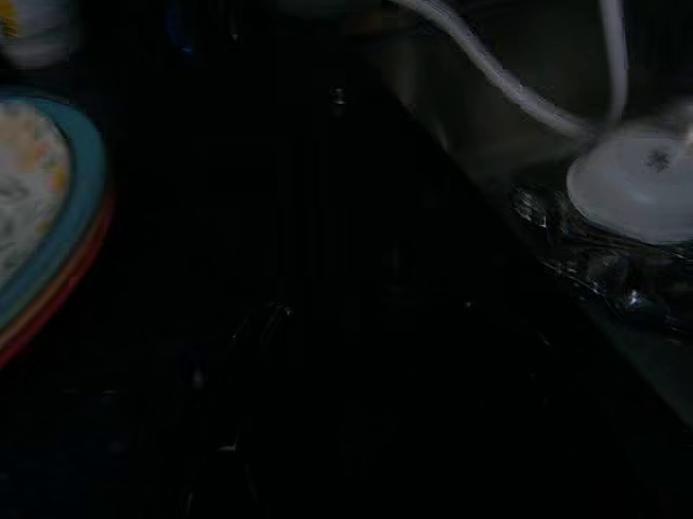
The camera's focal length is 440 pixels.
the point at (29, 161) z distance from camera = 7 inches
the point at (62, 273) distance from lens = 6 inches
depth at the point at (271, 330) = 4 inches
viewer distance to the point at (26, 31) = 13 inches
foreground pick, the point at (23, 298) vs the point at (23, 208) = the point at (23, 298)
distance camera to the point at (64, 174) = 7 inches
